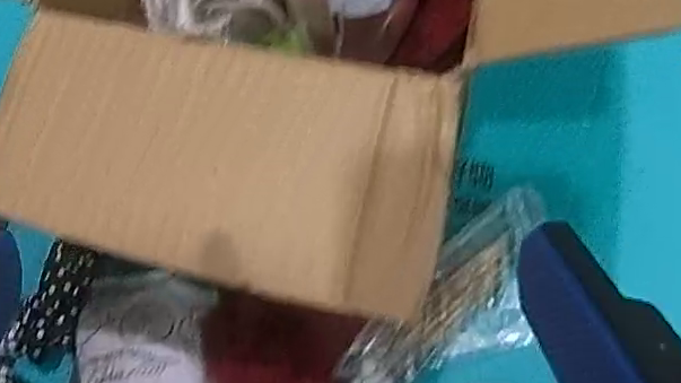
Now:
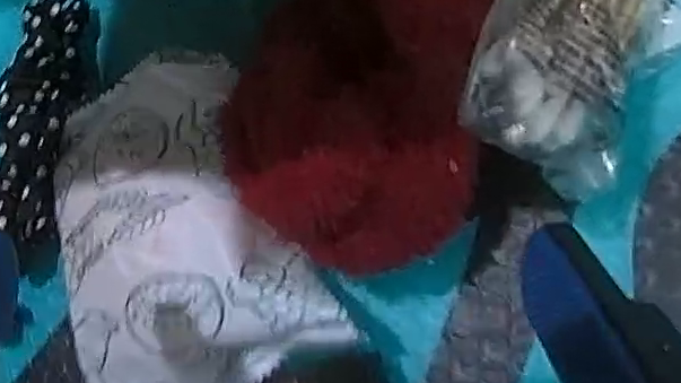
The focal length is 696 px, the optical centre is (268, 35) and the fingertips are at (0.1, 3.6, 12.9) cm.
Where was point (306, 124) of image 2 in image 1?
[255, 351]
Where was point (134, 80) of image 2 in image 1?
[156, 283]
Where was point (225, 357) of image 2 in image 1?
out of view
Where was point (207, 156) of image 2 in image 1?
[193, 343]
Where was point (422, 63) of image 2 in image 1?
[322, 339]
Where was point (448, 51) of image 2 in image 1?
[337, 339]
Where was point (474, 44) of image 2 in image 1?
[352, 341]
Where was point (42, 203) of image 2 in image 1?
[69, 328]
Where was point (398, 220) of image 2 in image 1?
out of view
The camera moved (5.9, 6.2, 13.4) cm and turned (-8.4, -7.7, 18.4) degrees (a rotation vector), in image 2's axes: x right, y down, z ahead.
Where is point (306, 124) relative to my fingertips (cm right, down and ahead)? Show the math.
Match in image 1: (255, 351)
Lens distortion: large, but it has little effect on this depth
Without the rotation = (255, 351) rotated by (8.4, 7.7, -18.4) degrees = (427, 214)
Disparity in x = 427 - 306 = 121 px
Pixels from centre = 427 - 268 = 159 px
Depth = (focal length · move right - pixels from centre · move ahead) / disparity = (696 · 5.9 - 159 · 13.4) / 121 = (4106.4 - 2130.6) / 121 = 1975.8 / 121 = 16.3 cm
Right of the camera = (x - centre x) · depth / focal length = (306 - 268) · 16.3 / 696 = 0.9 cm
Down from the camera = (y - centre y) · depth / focal length = (124 - 35) · 16.3 / 696 = 2.1 cm
From the fingertips = (right, down, depth) - fingertips = (0.9, 2.1, 16.3) - (0.1, 3.6, 12.9) = (0.8, -1.5, 3.4) cm
Between the fingers? no
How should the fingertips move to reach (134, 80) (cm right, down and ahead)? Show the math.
Match in image 1: (156, 283)
Lens distortion: large, but it has little effect on this depth
Without the rotation = (156, 283) rotated by (8.4, 7.7, -18.4) degrees = (316, 180)
Disparity in x = 316 - 134 = 182 px
Pixels from centre = 316 - 268 = 48 px
Depth = (focal length · move right - pixels from centre · move ahead) / disparity = (696 · 5.9 - 48 · 13.4) / 182 = (4106.4 - 643.2) / 182 = 3463.2 / 182 = 19.0 cm
Right of the camera = (x - centre x) · depth / focal length = (134 - 268) · 19.0 / 696 = -3.7 cm
Down from the camera = (y - centre y) · depth / focal length = (80 - 35) · 19.0 / 696 = 1.2 cm
From the fingertips = (right, down, depth) - fingertips = (-3.7, 1.2, 19.0) - (0.1, 3.6, 12.9) = (-3.8, -2.4, 6.1) cm
Between the fingers? no
